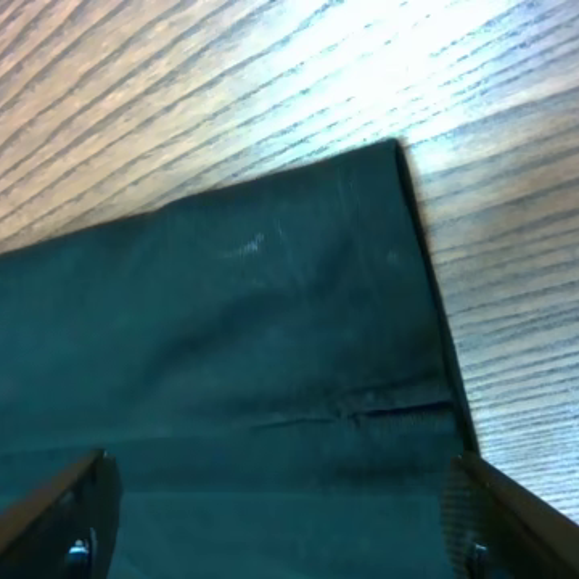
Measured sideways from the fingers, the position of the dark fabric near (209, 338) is 1.2 inches left.
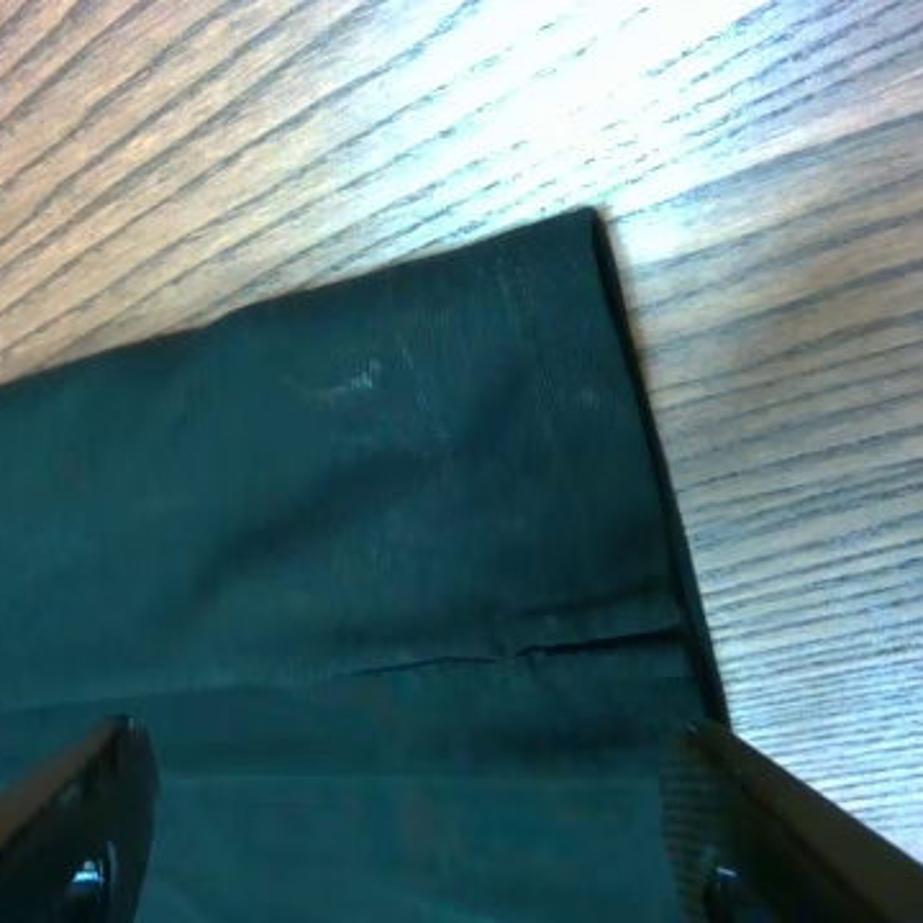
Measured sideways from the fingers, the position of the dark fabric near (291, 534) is 1.2 inches left.
